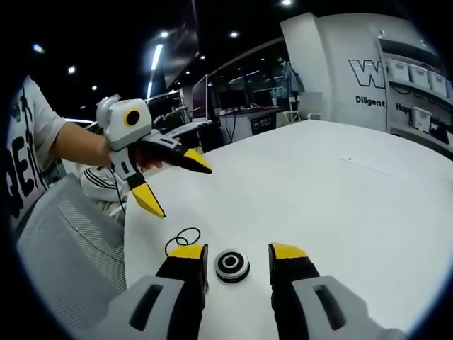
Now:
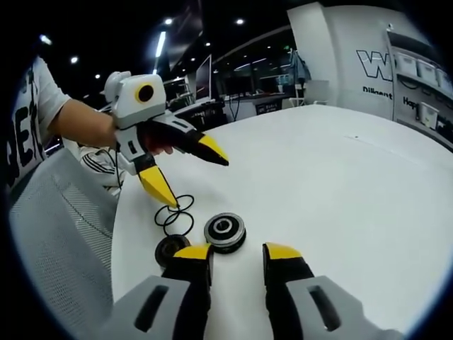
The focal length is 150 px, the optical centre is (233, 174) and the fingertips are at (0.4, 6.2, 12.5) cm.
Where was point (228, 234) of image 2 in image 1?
[235, 269]
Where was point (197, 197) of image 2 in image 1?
[203, 230]
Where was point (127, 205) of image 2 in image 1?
[134, 228]
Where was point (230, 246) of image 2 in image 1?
[237, 278]
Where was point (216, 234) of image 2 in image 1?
[225, 268]
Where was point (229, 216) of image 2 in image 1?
[235, 252]
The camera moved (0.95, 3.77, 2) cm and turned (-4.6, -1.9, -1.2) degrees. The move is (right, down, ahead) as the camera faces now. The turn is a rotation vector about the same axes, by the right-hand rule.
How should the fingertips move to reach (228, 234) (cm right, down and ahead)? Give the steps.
Same point in image 1: (235, 269)
Lens distortion: too large to triangulate
Depth: about 13.3 cm
Right of the camera: about -0.5 cm
Down from the camera: about 5.7 cm
From the fingertips = (right, down, depth) - fingertips = (-0.5, 5.7, 13.3) - (0.4, 6.2, 12.5) = (-0.9, -0.5, 0.8) cm
Would the fingertips close on that exact spot? maybe
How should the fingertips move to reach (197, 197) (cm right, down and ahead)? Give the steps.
Same point in image 1: (203, 230)
Lens distortion: too large to triangulate
Depth: about 22.2 cm
Right of the camera: about -5.4 cm
Down from the camera: about 3.6 cm
From the fingertips = (right, down, depth) - fingertips = (-5.4, 3.6, 22.2) - (0.4, 6.2, 12.5) = (-5.8, -2.6, 9.7) cm
Would the fingertips close on that exact spot? no
